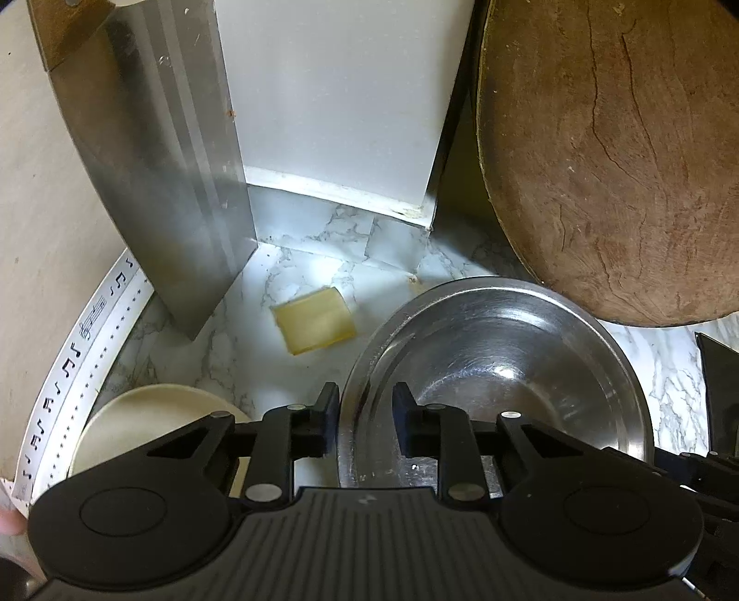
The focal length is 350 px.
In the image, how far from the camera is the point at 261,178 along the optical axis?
0.21 metres

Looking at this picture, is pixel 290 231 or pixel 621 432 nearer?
pixel 621 432

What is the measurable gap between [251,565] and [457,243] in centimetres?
27.2

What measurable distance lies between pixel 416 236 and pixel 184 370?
0.569 feet

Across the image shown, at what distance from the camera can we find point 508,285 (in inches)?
6.98

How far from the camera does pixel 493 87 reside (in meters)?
0.12

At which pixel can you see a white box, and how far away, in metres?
(336,101), 0.165 metres

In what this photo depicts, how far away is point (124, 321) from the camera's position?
0.15 metres

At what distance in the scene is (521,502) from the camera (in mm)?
53

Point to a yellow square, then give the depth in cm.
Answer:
[317, 326], 21.6 cm

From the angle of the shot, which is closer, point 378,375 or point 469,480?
point 469,480

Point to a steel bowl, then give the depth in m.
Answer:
[508,370], 0.199 m

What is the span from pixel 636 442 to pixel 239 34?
31.6cm

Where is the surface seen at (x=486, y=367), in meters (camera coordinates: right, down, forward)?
(0.073, 0.036, 0.199)

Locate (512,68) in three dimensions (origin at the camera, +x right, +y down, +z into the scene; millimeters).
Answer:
(62, -100, 110)

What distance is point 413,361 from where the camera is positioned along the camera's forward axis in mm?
180

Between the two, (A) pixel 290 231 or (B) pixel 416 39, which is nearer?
(B) pixel 416 39

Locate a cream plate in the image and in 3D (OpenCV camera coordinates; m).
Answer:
[153,411], at (-0.100, 0.049, 0.135)

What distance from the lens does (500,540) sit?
0.147ft

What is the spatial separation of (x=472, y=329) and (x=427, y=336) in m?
0.03

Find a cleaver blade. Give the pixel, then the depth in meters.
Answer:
(161, 184), 0.141 meters

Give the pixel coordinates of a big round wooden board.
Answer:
[623, 162]

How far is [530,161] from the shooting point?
0.491 feet
